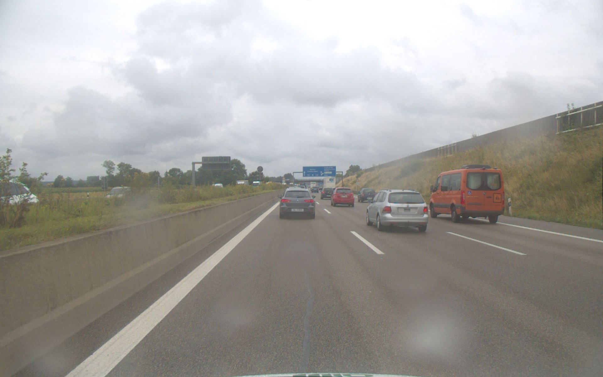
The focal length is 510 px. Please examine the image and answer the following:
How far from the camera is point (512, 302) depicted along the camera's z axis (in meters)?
6.95

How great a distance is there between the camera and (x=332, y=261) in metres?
10.5

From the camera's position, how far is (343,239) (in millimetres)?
14853

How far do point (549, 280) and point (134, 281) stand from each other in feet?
22.1

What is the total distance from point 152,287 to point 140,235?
2.58ft

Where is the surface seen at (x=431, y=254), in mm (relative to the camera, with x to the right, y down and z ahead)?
(2884, 1535, 11739)

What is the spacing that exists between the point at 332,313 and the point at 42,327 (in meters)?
3.14

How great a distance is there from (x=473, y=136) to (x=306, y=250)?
220 feet

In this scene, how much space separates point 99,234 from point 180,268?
3144mm

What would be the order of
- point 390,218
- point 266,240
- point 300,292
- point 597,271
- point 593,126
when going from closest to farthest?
point 300,292 → point 597,271 → point 266,240 → point 390,218 → point 593,126

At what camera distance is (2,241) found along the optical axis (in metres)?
5.29

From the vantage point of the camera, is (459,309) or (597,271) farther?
(597,271)

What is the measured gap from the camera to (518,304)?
22.4 feet

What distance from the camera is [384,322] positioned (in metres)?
5.80

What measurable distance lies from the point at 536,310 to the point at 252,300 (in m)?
3.68

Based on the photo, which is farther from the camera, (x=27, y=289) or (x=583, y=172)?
(x=583, y=172)

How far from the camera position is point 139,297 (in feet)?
22.7

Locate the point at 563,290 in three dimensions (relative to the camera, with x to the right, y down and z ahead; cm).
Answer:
(391, 152, 770)

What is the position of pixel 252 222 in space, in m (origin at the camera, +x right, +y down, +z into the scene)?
(-2.25, 1.48, 21.33)

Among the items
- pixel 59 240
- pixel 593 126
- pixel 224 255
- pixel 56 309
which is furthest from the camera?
pixel 593 126

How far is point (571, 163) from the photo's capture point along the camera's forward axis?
123 ft

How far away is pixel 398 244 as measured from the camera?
45.6ft
